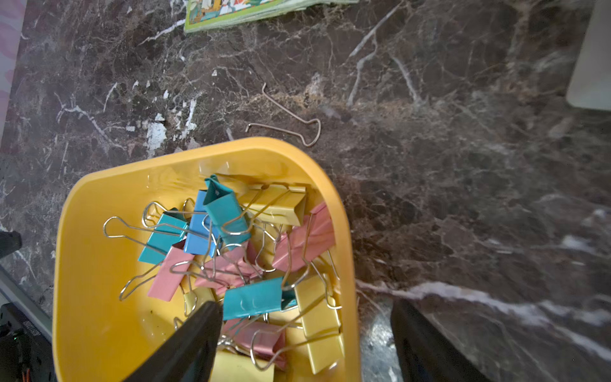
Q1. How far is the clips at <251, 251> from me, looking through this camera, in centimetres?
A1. Roughly 17cm from the viewpoint.

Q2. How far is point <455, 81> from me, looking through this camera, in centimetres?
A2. Roughly 13cm from the viewpoint.

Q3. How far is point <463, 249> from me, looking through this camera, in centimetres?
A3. Roughly 13cm from the viewpoint.

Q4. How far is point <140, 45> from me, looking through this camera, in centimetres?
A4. Roughly 26cm from the viewpoint.

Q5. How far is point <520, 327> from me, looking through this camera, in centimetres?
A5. Roughly 11cm from the viewpoint.

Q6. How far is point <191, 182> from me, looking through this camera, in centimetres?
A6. Roughly 19cm from the viewpoint.

